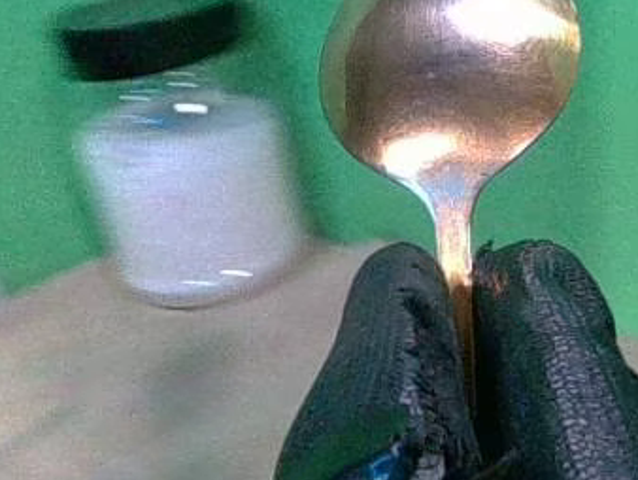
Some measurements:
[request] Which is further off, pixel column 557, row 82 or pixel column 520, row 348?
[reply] Pixel column 557, row 82.
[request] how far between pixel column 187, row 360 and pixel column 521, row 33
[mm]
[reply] 304 millimeters.
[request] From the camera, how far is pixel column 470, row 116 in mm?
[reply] 113 millimeters.
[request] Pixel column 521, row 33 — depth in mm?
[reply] 113 millimeters.
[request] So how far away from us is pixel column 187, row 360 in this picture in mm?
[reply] 387 millimeters.
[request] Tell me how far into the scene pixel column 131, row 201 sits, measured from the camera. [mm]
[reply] 404 millimeters.
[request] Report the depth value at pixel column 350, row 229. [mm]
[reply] 441 millimeters.
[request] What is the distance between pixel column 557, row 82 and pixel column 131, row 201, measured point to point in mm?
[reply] 319 millimeters.
